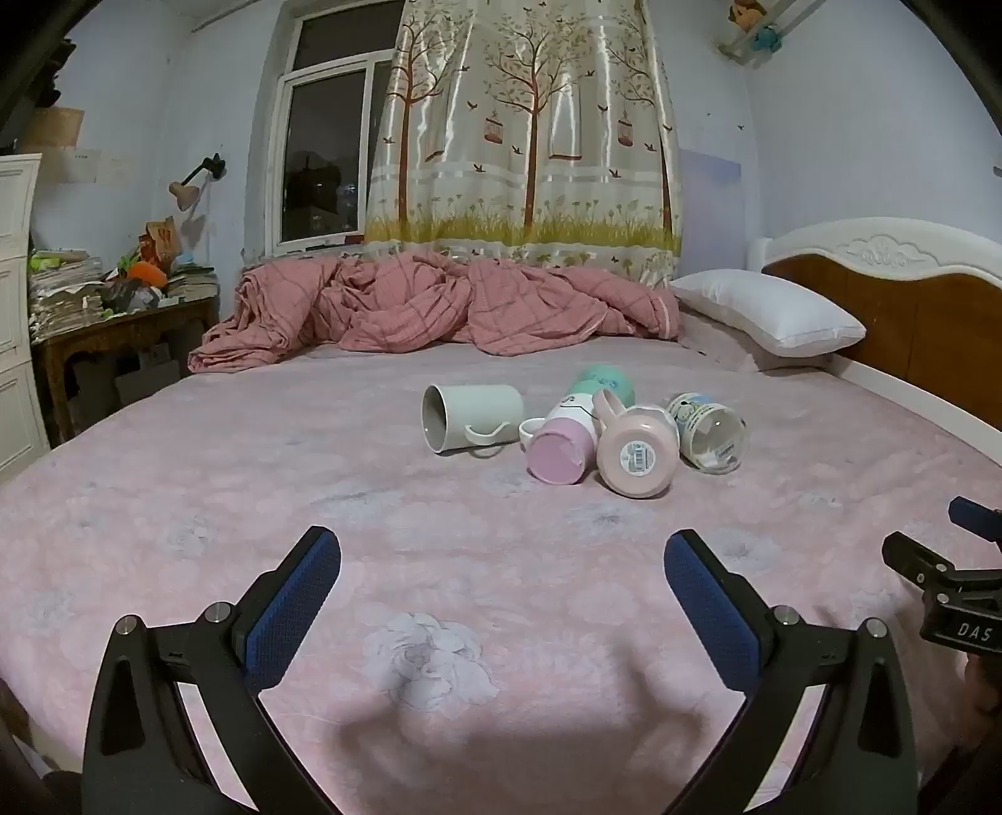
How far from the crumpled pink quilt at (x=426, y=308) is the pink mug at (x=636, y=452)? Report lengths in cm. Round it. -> Measured point to point, the pink mug at (x=636, y=452) and the crumpled pink quilt at (x=426, y=308) are 84 cm apart.
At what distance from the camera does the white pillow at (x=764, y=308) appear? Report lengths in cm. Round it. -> The camera sees the white pillow at (x=764, y=308) at a depth of 82 cm.
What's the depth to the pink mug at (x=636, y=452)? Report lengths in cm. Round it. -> The estimated depth of the pink mug at (x=636, y=452) from the camera is 35 cm.
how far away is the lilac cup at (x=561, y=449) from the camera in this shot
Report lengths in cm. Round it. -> Looking through the camera, the lilac cup at (x=561, y=449) is about 38 cm away.
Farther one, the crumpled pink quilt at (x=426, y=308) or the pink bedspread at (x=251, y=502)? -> Between the crumpled pink quilt at (x=426, y=308) and the pink bedspread at (x=251, y=502), the greater distance from the camera belongs to the crumpled pink quilt.
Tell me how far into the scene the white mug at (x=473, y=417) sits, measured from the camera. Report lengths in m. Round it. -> Seen from the camera, the white mug at (x=473, y=417) lies at a depth of 0.45 m.
